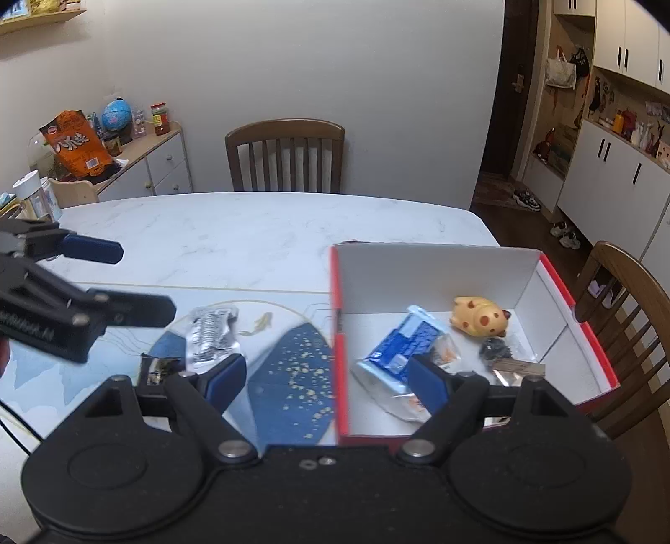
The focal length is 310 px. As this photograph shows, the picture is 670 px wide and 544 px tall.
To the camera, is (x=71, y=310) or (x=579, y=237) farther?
(x=579, y=237)

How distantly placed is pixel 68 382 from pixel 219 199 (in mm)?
473

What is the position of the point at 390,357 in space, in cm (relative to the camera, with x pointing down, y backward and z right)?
(6.7, -28.2, 5.8)

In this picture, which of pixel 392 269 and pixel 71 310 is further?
pixel 392 269

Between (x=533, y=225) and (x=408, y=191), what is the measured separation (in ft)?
5.031

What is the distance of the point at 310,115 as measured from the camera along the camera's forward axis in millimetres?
1070

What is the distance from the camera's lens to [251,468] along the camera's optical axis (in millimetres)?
49

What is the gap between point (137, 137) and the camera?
1.056m

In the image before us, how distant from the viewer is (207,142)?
45.01 inches

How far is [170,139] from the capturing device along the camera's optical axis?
3.365ft

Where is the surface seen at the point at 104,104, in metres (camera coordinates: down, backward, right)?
(-0.787, -0.910, -0.972)

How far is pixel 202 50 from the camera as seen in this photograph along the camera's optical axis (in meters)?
0.865

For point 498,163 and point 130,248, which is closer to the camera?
point 130,248

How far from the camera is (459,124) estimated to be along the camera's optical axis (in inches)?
41.25

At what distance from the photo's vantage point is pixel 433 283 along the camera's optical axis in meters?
0.369

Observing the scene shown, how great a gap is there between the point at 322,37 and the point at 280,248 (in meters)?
0.899

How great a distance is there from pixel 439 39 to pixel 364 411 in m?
1.209

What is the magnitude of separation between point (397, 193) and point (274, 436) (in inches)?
47.16

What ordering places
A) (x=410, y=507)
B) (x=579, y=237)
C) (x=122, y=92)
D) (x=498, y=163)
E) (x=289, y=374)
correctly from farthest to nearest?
(x=498, y=163), (x=579, y=237), (x=122, y=92), (x=289, y=374), (x=410, y=507)

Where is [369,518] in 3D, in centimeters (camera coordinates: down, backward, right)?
(3.5, -3.7, 0.6)

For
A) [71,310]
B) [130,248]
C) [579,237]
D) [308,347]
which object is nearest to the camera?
[71,310]

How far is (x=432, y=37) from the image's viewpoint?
2.675ft

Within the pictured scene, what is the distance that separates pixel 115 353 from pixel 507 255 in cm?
52.2
